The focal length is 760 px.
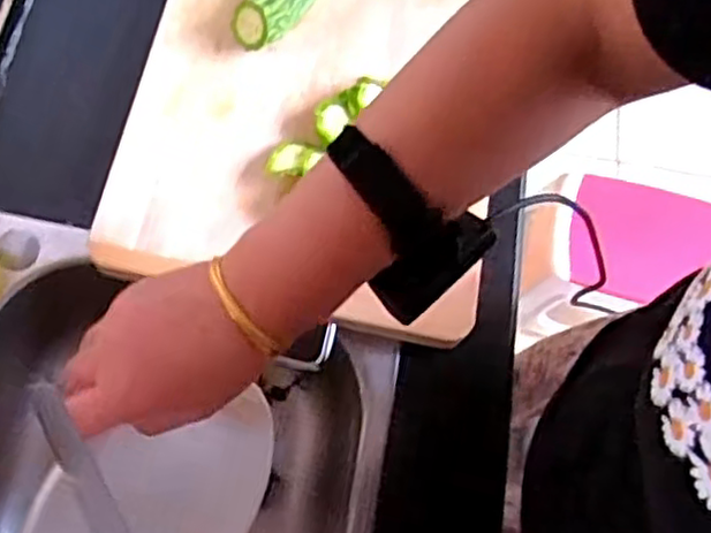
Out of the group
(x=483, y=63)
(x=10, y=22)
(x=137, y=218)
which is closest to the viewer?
(x=483, y=63)

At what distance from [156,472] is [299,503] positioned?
0.20 meters

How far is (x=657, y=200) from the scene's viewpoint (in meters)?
1.29

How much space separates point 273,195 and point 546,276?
32.09 inches

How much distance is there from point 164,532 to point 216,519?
0.130 feet

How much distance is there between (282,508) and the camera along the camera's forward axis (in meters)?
0.70

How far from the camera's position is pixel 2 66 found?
0.65 meters

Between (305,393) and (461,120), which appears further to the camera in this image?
(305,393)

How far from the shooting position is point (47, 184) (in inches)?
26.99

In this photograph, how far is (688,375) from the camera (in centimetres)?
26.0

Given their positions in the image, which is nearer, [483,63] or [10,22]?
[483,63]

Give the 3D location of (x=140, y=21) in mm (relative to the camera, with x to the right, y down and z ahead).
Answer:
(-217, -246, 723)

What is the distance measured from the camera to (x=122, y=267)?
1.847ft

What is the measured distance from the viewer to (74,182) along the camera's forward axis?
2.292 ft

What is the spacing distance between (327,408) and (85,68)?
0.40m

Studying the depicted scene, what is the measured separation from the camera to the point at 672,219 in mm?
1293

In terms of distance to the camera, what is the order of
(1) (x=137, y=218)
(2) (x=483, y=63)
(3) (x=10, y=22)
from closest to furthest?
(2) (x=483, y=63) → (1) (x=137, y=218) → (3) (x=10, y=22)

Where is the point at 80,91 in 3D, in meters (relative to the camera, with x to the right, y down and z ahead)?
(-0.267, -0.169, 0.694)

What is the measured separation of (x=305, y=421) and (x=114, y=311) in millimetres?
357

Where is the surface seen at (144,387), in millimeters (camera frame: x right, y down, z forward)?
(-109, 62, 383)

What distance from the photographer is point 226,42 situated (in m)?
0.65

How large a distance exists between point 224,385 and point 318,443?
13.31 inches
